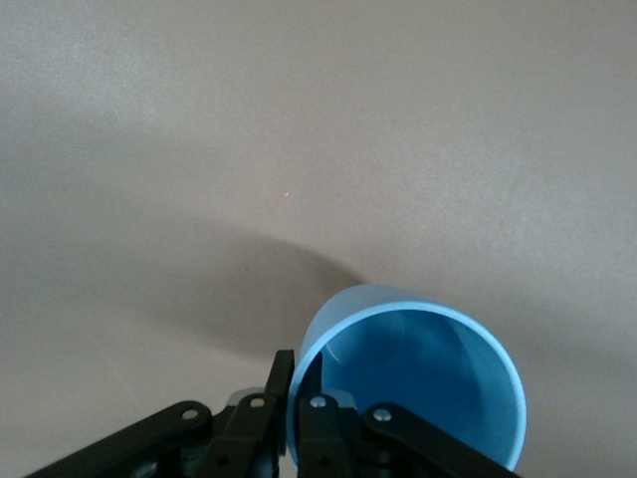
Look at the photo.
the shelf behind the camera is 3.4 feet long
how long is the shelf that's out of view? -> 3.4 feet
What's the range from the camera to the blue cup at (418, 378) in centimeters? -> Around 18.9 cm
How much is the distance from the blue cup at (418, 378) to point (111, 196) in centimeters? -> Around 19.1 cm
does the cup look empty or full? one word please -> empty
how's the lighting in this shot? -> it's fairly dim and soft, with a shadow falling on the surface to the left of the cup.
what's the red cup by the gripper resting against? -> the cup isn't red, it's light blue, and the gripper's black fingers are at its rim.
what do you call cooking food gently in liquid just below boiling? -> simmering
